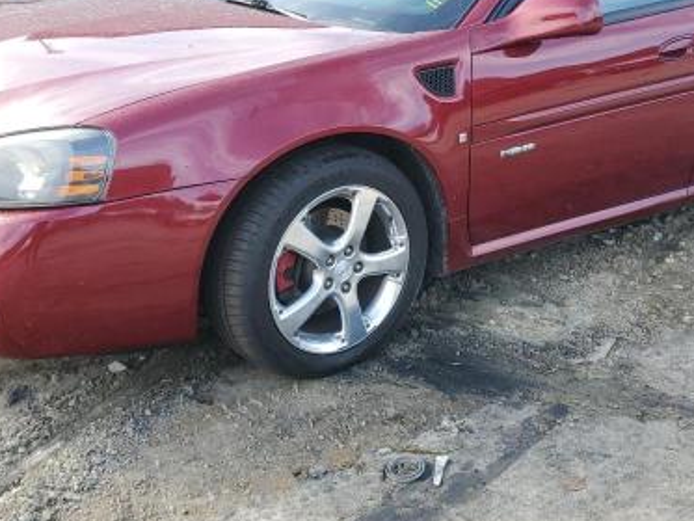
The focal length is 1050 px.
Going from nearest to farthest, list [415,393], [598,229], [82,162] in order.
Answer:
1. [82,162]
2. [415,393]
3. [598,229]

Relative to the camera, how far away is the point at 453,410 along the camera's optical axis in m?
3.19

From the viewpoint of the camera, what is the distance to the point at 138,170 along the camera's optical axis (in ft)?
9.26

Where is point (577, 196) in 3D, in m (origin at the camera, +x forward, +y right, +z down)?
(3.80, 0.84, -0.23)

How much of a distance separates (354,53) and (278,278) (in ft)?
2.38

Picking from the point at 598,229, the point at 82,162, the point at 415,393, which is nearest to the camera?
the point at 82,162

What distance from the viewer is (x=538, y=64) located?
349 centimetres

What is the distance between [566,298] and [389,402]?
3.47ft

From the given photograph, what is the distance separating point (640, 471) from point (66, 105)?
187 cm

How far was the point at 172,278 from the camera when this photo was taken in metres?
2.95

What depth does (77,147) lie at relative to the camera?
9.13 ft

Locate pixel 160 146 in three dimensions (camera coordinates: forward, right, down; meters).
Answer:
(2.84, -0.50, -0.31)

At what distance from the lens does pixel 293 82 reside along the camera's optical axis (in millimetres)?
3056

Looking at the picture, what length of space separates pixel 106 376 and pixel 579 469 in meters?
1.49

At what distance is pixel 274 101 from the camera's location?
118 inches

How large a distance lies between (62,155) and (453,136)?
4.02 ft

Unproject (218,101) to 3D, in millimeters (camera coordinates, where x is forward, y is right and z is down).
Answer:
(2936, -355, -442)

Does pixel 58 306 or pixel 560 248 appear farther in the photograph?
pixel 560 248

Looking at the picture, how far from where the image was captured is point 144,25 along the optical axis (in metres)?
3.61

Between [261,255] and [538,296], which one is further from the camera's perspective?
[538,296]

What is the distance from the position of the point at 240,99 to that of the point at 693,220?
2.66 metres

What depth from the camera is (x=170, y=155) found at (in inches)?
112

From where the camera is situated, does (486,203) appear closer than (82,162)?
No
